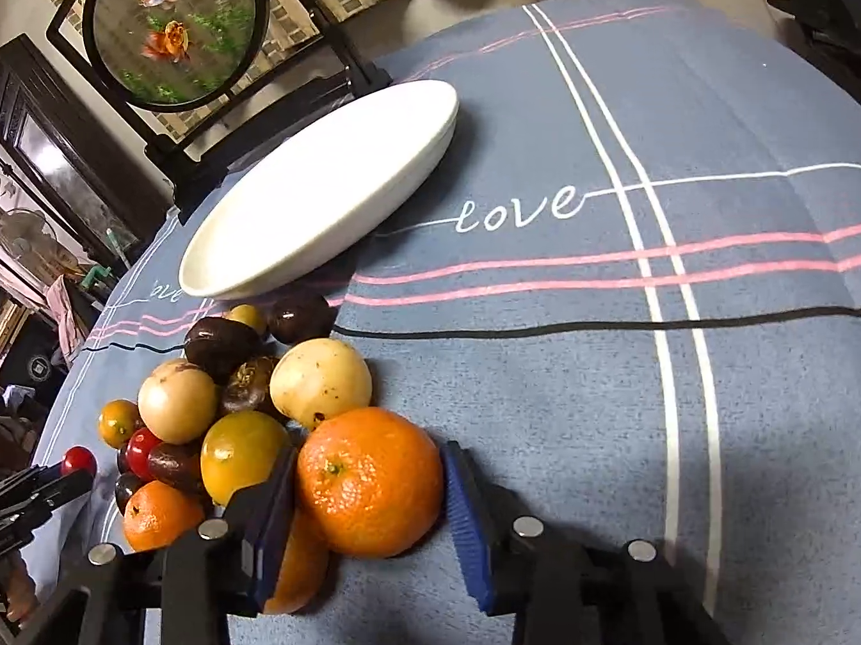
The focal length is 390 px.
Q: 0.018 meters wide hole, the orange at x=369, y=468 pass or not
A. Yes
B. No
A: B
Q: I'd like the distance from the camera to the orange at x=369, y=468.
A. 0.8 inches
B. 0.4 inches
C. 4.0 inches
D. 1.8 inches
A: C
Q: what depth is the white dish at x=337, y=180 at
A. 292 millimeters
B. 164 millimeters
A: A
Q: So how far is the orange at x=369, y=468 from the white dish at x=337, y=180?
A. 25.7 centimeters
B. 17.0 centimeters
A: A
